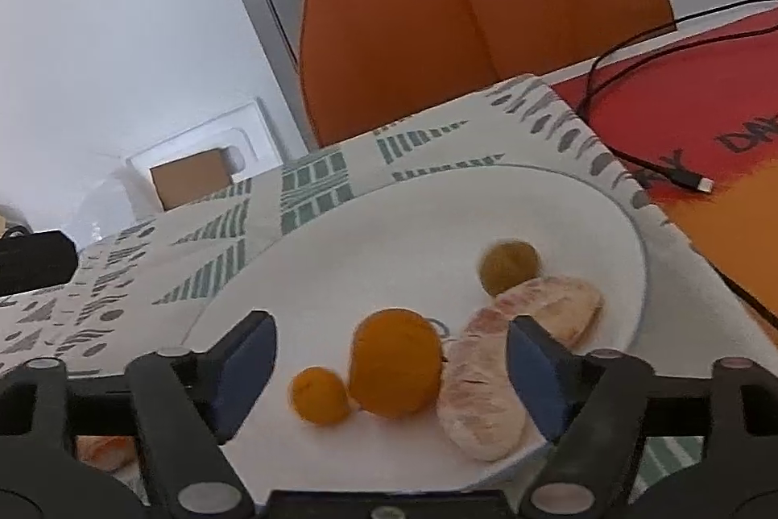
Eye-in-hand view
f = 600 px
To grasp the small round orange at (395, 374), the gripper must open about 0.035 meters.
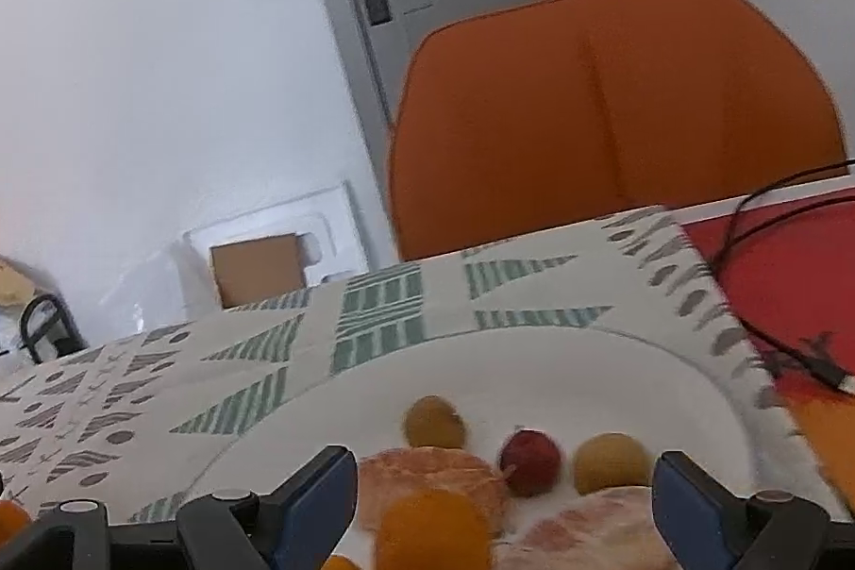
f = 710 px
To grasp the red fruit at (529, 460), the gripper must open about 0.023 meters.
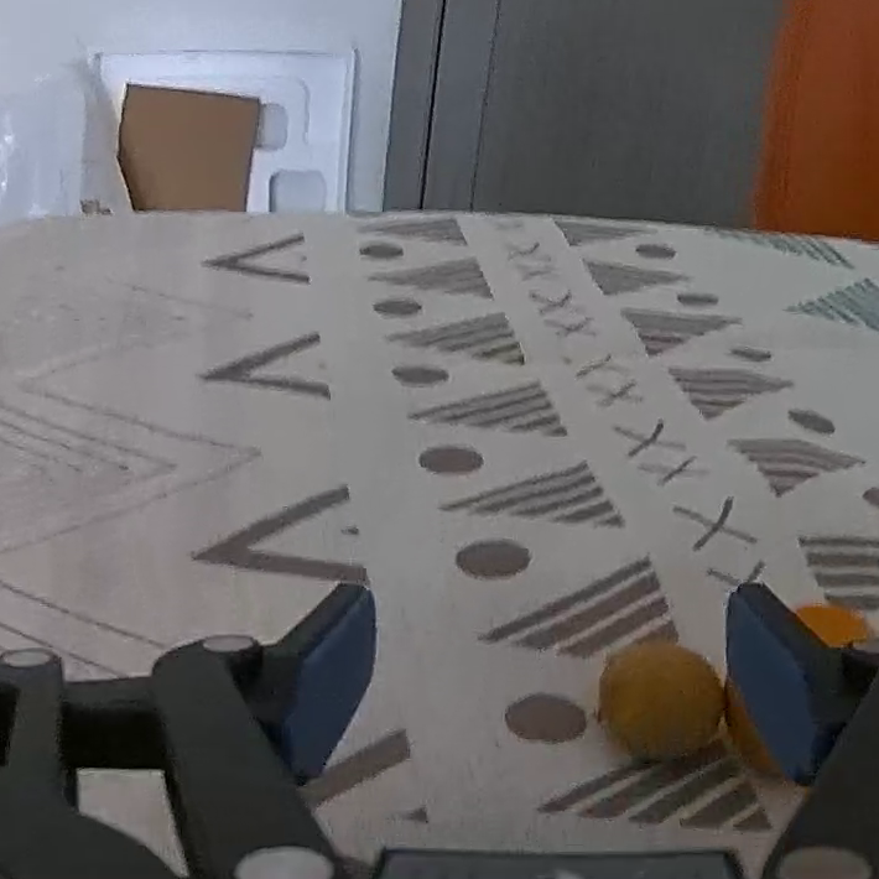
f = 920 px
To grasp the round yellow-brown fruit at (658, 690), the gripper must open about 0.026 meters.
